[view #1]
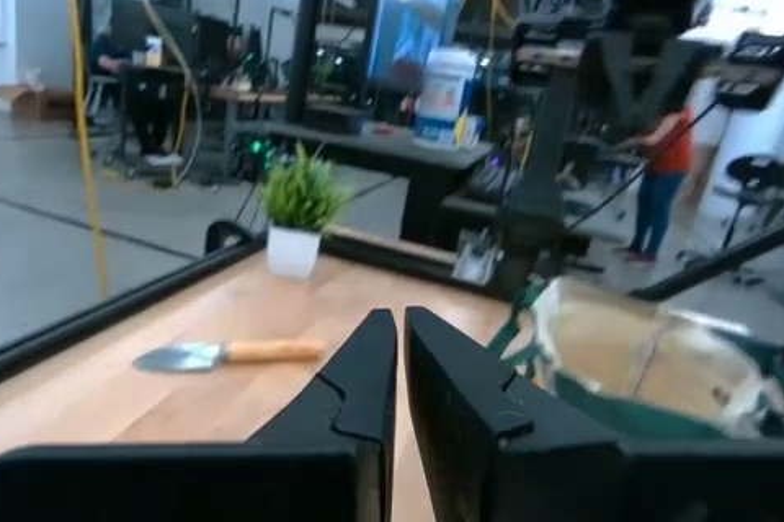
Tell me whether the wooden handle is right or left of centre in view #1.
Left.

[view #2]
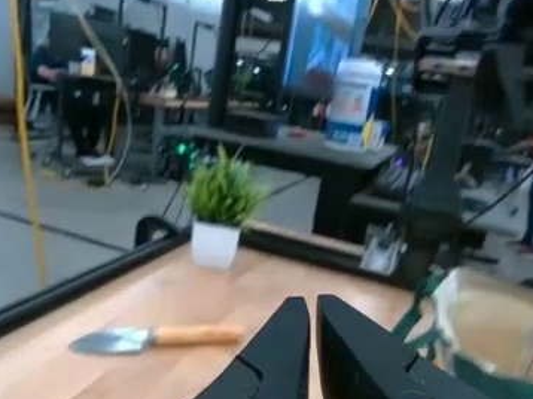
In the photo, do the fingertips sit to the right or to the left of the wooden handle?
Right.

